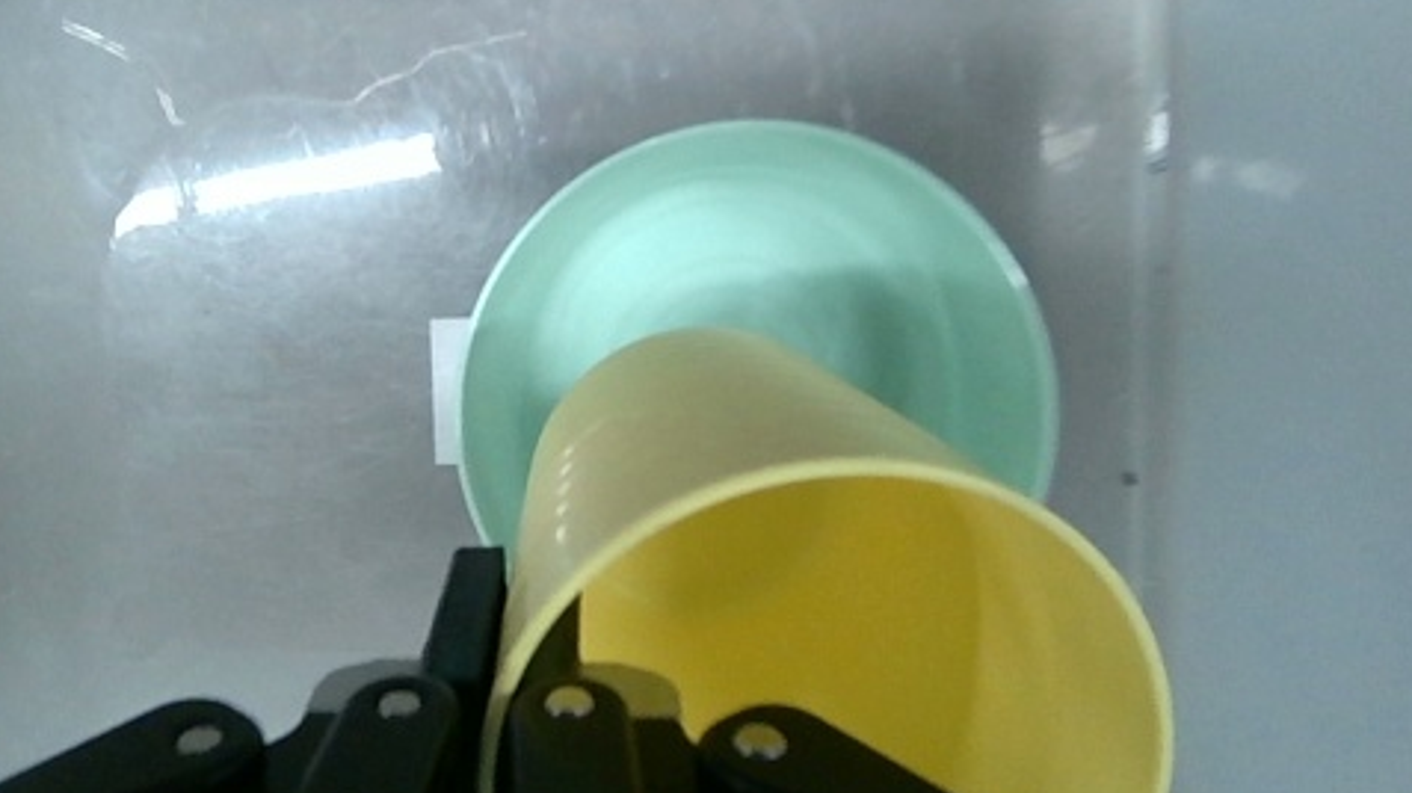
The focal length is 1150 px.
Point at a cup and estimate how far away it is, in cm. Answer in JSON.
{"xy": [762, 540], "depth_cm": 21.5}
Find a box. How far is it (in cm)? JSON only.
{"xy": [37, 380], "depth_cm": 27.7}
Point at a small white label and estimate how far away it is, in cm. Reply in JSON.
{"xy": [445, 332], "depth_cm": 27.6}
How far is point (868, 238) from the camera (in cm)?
26.4
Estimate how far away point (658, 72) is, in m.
0.271
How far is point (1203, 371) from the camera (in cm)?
26.1
